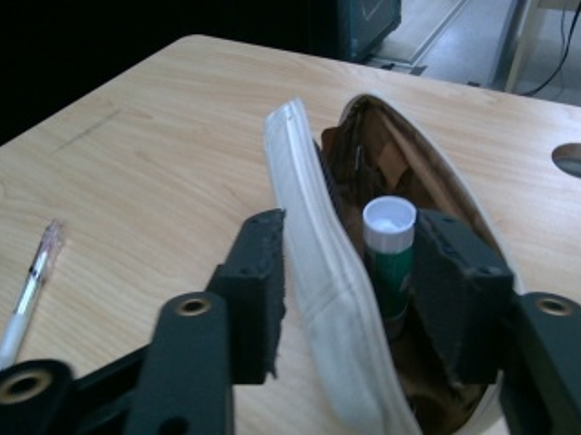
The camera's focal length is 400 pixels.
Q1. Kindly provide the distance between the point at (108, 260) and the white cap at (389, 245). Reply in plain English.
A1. I'd say 238 mm.

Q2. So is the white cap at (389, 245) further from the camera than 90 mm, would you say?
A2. Yes

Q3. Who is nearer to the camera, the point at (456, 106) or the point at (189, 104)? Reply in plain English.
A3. It looks like the point at (456, 106) is nearer.

